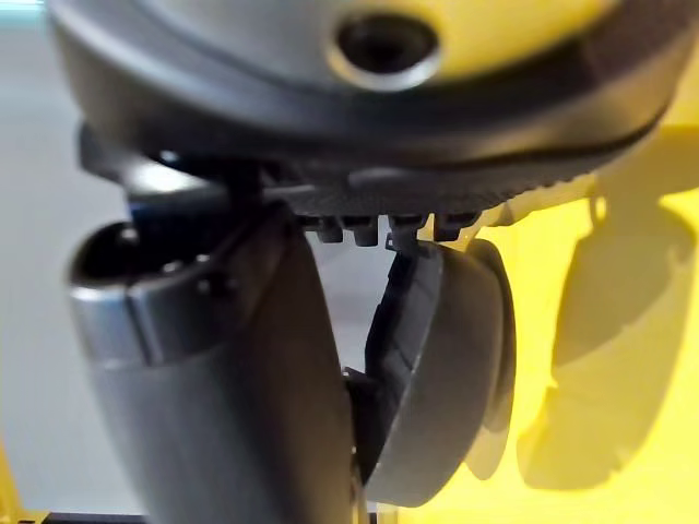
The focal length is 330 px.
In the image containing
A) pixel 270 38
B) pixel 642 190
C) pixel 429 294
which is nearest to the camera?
pixel 270 38

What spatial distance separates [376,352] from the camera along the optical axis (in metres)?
0.137

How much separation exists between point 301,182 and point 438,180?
0.081ft

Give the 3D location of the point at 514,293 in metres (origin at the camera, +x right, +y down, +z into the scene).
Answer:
(0.059, 0.010, 0.123)

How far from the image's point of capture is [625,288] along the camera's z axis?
8.5 cm

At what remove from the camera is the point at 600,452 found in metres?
0.090

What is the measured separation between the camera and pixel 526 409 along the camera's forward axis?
0.118 m

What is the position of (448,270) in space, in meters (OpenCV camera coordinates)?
(0.032, 0.001, 0.114)

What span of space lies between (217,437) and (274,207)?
0.041 metres

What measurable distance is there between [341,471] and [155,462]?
1.75 inches

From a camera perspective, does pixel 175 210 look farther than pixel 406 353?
No

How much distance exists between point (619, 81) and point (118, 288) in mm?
79

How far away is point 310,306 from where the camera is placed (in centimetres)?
7.1

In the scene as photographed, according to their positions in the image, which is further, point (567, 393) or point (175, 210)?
point (567, 393)

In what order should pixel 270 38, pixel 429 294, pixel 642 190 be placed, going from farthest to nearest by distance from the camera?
pixel 429 294
pixel 642 190
pixel 270 38

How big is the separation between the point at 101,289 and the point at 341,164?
0.133 feet

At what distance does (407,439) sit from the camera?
0.115 metres

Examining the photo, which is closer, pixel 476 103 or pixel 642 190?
pixel 476 103

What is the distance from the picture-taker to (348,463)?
0.293ft

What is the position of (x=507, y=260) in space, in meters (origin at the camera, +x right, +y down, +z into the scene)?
(0.058, -0.002, 0.127)

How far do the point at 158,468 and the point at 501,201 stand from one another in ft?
0.271

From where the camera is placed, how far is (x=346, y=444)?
0.087 metres

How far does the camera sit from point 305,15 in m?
0.042
